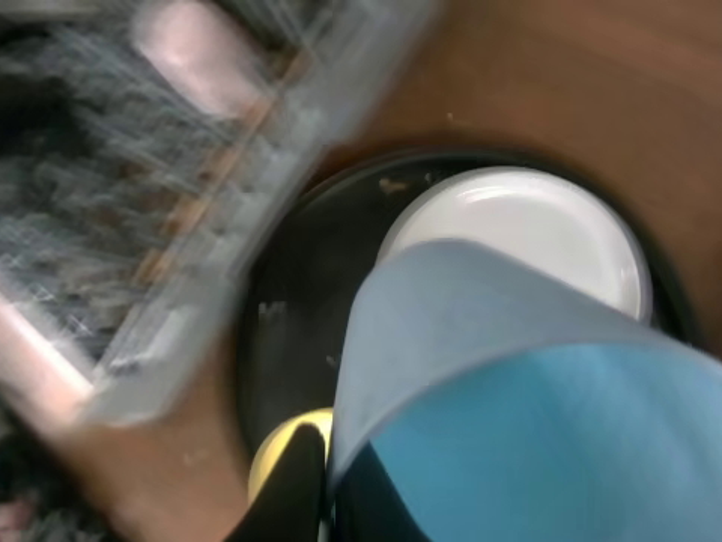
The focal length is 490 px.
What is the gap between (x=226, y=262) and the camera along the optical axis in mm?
400

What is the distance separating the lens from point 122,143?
47.7 cm

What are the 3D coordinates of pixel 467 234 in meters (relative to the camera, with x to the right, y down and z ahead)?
(0.084, -0.030, 0.399)

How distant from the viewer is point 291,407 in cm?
42.2

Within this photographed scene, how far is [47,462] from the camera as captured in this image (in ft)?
1.533

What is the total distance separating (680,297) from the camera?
1.159 ft

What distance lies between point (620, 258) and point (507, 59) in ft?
0.615

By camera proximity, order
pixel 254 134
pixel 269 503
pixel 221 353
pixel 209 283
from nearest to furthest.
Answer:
1. pixel 269 503
2. pixel 254 134
3. pixel 209 283
4. pixel 221 353

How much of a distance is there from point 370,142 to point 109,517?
0.436 m

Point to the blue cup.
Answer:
(558,407)

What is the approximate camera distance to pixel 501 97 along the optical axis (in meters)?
0.414

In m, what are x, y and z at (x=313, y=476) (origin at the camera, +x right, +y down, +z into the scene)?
(-0.007, 0.030, 0.071)

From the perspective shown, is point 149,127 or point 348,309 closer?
point 348,309

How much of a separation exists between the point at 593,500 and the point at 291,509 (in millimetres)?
78

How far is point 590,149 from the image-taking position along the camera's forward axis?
0.393m

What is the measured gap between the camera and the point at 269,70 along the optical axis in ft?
1.402

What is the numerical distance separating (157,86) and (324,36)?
8.49 inches

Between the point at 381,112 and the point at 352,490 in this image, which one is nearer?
the point at 352,490
